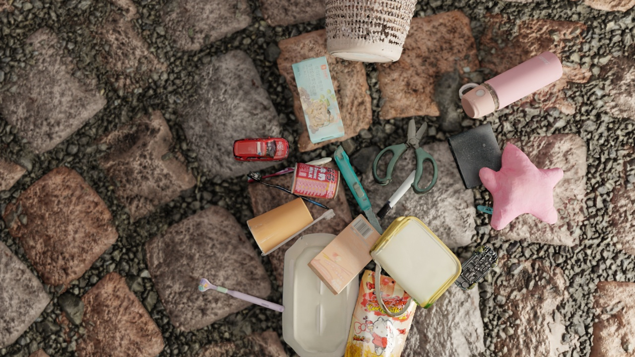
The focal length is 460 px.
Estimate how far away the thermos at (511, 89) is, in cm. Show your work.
Edge pixels: (462, 105), (561, 64)
Physical size across the line of sight ~ 22.6 cm
Size in pixels = sqrt((561 - 462)**2 + (105 - 64)**2) = 107 px
Depth = focal length * physical size / size in pixels = 460 * 22.6 / 107 = 97.2 cm
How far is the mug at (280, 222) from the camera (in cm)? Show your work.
Edge pixels: (254, 238), (309, 210)
Physical size across the line of sight ~ 12.8 cm
Size in pixels = sqrt((309 - 254)**2 + (238 - 210)**2) = 62 px
Depth = focal length * physical size / size in pixels = 460 * 12.8 / 62 = 95.0 cm
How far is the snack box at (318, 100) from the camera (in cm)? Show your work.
Edge pixels: (307, 59), (328, 140)
Physical size across the line of sight ~ 17.8 cm
Size in pixels = sqrt((328 - 307)**2 + (140 - 59)**2) = 84 px
Depth = focal length * physical size / size in pixels = 460 * 17.8 / 84 = 97.5 cm
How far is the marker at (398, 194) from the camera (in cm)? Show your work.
Edge pixels: (415, 174), (378, 217)
Physical size across the line of sight ~ 11.9 cm
Size in pixels = sqrt((415 - 378)**2 + (217 - 174)**2) = 57 px
Depth = focal length * physical size / size in pixels = 460 * 11.9 / 57 = 96.0 cm
